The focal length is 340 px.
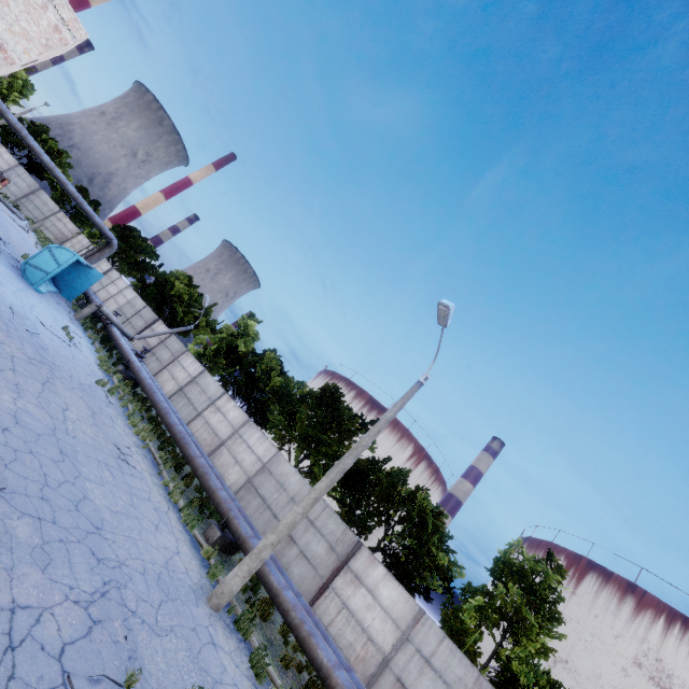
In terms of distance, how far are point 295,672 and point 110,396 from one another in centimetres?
1259

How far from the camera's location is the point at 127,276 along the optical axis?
46.7 meters

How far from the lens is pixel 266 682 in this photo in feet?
27.1

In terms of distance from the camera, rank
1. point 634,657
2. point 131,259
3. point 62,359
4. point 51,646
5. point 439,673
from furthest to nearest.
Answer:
point 634,657, point 131,259, point 62,359, point 439,673, point 51,646

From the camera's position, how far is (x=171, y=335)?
25.8m

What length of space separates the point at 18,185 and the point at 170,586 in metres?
54.6

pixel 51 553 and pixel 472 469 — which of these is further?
pixel 472 469

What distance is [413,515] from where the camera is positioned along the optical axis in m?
15.3

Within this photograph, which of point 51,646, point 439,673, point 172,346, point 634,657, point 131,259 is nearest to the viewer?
point 51,646

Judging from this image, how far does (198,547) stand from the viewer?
35.9ft

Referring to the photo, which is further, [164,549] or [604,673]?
[604,673]

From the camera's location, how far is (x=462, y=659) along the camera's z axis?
1052 centimetres

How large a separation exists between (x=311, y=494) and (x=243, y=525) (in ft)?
12.5

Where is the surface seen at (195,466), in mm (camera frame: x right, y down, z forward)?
(-6039, 4949, 13953)

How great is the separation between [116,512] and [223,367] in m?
25.1

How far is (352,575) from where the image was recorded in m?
12.7

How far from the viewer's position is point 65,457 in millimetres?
8359

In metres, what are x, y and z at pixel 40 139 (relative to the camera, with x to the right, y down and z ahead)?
(-39.97, -26.96, 45.28)

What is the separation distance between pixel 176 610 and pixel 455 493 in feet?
232

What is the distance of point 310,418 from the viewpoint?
776 inches

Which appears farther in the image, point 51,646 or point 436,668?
point 436,668

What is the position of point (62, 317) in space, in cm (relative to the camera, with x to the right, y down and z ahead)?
(-1581, -154, 1934)

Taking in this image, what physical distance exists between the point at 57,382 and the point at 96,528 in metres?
6.59
